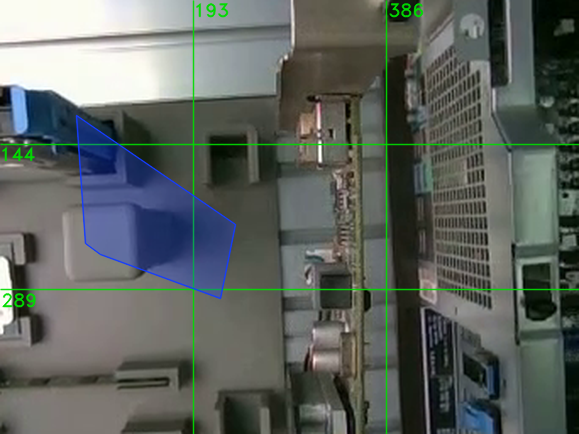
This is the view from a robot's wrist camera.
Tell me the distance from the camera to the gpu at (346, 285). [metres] 0.149 m
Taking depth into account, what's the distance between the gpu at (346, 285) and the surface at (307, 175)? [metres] 0.251 m
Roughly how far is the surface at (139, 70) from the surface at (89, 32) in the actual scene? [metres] 0.036 m
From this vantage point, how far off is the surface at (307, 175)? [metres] 0.397 m
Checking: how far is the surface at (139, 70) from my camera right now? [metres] 0.396 m
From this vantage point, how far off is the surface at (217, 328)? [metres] 0.392 m
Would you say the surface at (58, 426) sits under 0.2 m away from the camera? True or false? false
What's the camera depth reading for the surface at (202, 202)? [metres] 0.392 m
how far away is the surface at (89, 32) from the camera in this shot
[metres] 0.396 m
